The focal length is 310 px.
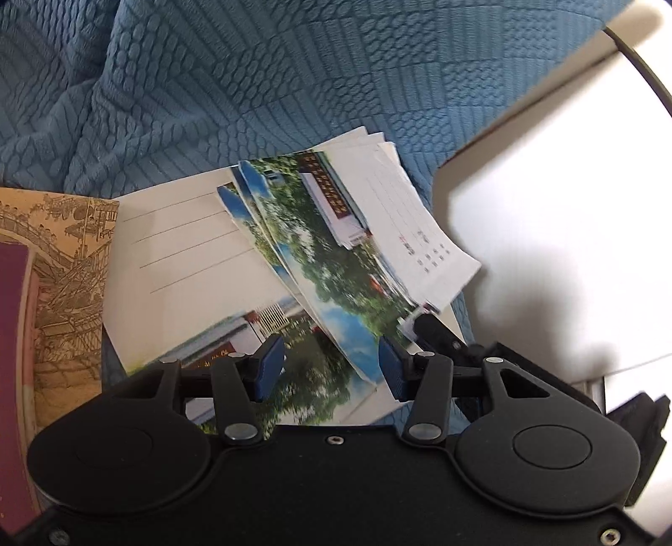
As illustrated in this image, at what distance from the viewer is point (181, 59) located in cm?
16.8

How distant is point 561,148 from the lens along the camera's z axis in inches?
12.12

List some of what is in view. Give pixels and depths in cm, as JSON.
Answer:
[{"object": "old line drawing", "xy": [72, 269], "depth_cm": 12.3}, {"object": "blue quilted cloth", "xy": [210, 84], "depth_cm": 20.0}]

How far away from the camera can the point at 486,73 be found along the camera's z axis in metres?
0.237

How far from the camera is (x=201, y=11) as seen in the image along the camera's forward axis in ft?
0.465

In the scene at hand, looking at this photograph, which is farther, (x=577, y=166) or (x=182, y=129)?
(x=577, y=166)

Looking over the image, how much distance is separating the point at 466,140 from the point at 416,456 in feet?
1.131

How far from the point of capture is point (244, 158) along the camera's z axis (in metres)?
0.229

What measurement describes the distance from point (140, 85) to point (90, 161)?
6.8 centimetres

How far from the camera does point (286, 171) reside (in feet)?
0.796

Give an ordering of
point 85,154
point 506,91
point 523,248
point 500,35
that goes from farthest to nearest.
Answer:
point 523,248 > point 506,91 > point 500,35 > point 85,154

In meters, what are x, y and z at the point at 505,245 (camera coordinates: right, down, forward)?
(0.231, -0.026, 0.383)

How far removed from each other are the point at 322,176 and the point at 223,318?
149mm

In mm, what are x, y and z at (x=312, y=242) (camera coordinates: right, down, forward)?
(-17, -16, 231)

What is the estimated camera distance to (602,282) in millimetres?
268

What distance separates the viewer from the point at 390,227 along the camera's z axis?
0.943 feet

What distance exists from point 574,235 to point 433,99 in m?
0.236

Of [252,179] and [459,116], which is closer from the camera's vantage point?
[252,179]
